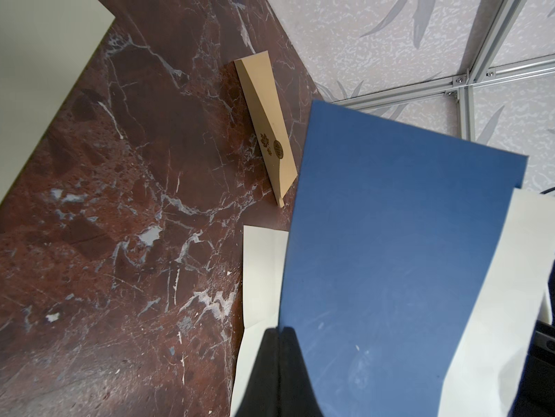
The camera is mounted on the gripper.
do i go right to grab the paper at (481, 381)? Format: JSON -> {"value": true}
